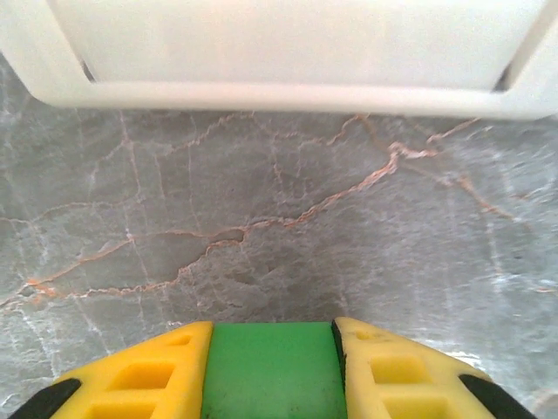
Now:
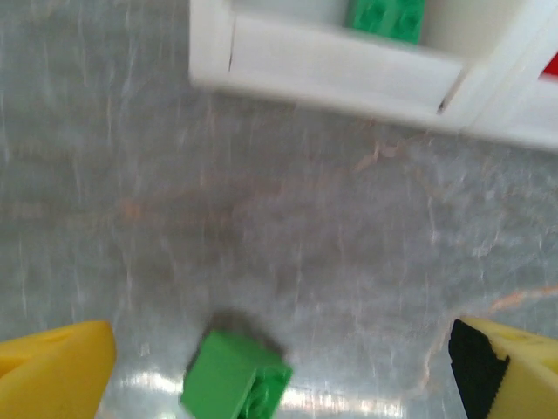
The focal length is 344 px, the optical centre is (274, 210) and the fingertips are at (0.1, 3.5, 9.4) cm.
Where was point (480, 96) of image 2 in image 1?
out of view
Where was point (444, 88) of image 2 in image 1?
[509, 44]
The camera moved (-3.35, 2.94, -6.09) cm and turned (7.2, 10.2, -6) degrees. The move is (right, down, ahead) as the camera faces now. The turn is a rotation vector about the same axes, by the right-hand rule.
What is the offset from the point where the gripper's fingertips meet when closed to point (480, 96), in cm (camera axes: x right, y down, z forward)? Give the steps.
Match in image 1: out of view, so can't triangulate
Depth: about 13.5 cm
Right of the camera = (x - centre x) * depth / focal length = (480 - 274) * 13.5 / 344 = 8.1 cm
Down from the camera = (y - centre y) * depth / focal length = (96 - 210) * 13.5 / 344 = -4.5 cm
Offset = (right, down, depth) - fingertips = (8.1, -4.5, 13.5) - (0.1, 3.5, 9.4) = (8.0, -8.0, 4.1) cm
Is that point where the fingertips would close? no
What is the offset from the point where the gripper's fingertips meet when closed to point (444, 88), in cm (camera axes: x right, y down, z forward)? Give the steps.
Match in image 1: (509, 44)
Lens distortion: small
Without the rotation = (509, 44) rotated by (-7.2, -10.2, 6) degrees = (432, 126)
Parallax in y = 126 - 88 = 38 px
Pixels from centre = 126 - 210 = -84 px
Depth = (focal length * move down - pixels from centre * move ahead) / parallax = (344 * 2.94 - (-84) * (-6.09)) / 38 = (1011.36 - 511.56) / 38 = 499.8 / 38 = 13.2 cm
Right of the camera = (x - centre x) * depth / focal length = (444 - 274) * 13.2 / 344 = 6.5 cm
Down from the camera = (y - centre y) * depth / focal length = (88 - 210) * 13.2 / 344 = -4.7 cm
Offset = (right, down, depth) - fingertips = (6.5, -4.7, 13.2) - (0.1, 3.5, 9.4) = (6.4, -8.2, 3.8) cm
Is that point where the fingertips would close? no
